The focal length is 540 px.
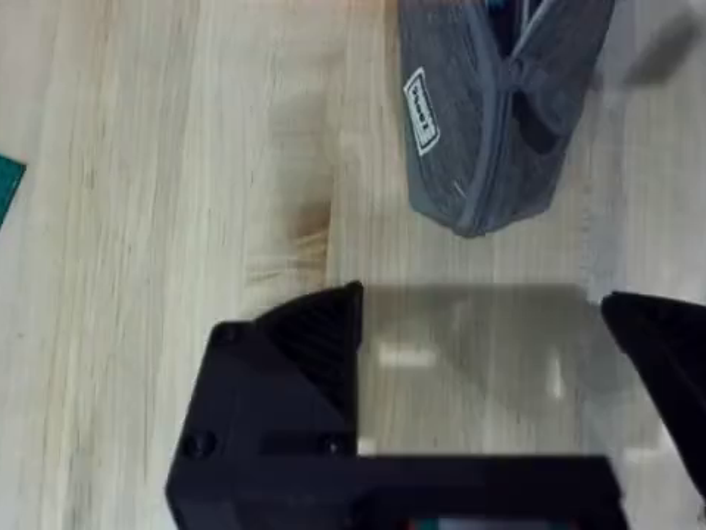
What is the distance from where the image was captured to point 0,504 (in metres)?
0.309

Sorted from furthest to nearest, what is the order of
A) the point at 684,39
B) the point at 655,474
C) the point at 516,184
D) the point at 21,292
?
the point at 21,292, the point at 684,39, the point at 655,474, the point at 516,184

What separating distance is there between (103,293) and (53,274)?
3.4 centimetres

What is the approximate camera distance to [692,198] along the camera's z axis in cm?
28.0

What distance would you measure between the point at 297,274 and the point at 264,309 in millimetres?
27

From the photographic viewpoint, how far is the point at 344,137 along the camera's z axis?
1.011ft

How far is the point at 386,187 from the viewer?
0.301 metres

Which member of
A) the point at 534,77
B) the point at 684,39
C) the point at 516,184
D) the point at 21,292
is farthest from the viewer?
the point at 21,292

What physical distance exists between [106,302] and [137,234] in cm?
4.3

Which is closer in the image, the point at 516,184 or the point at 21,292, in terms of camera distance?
the point at 516,184

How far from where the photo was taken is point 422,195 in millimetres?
277

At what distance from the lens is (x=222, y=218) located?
1.022 ft

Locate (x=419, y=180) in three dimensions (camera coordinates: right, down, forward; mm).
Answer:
(35, -44, 277)

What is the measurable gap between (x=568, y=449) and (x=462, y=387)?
0.201 ft

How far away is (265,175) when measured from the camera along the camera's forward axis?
311 mm

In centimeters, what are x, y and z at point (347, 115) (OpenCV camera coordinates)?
(-0.3, -8.6, 31.0)

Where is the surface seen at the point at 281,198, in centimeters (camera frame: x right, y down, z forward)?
(-4.1, -3.8, 30.9)

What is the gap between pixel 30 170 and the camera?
13.07 inches

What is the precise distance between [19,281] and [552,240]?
1.014 feet

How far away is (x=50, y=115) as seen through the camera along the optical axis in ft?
1.098

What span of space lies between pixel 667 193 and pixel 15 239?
0.374 meters

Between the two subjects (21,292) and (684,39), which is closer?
(684,39)

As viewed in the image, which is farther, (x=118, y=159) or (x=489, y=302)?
(x=118, y=159)
